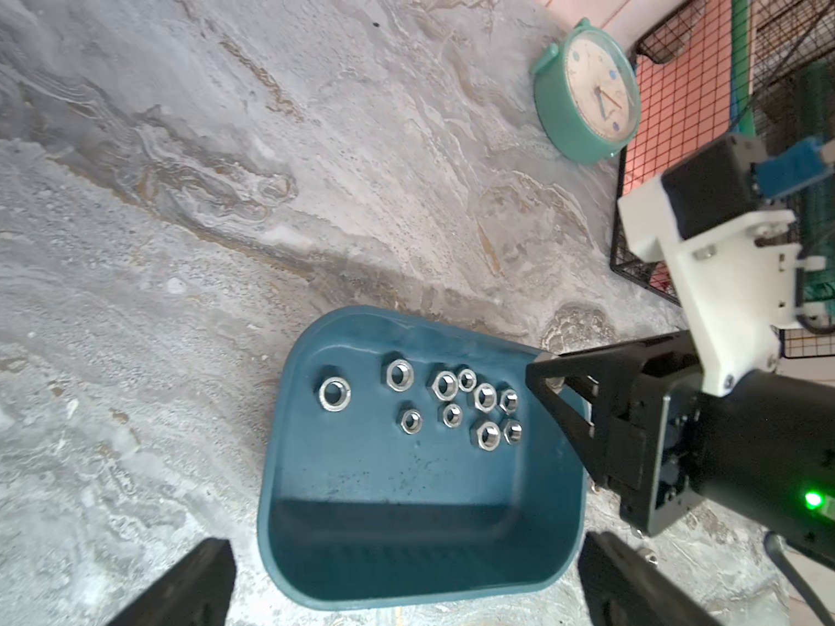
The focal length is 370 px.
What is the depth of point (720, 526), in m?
0.48
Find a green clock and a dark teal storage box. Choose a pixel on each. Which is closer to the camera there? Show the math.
Green clock: pixel (587, 94), depth ≈ 38.8 cm
Dark teal storage box: pixel (396, 519), depth ≈ 28.8 cm
Comparison: 28.8 < 38.8
Closer to the camera: dark teal storage box
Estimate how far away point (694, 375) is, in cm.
15.8
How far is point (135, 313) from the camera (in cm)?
23.2
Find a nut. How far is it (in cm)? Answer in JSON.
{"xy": [334, 393], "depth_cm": 27.6}
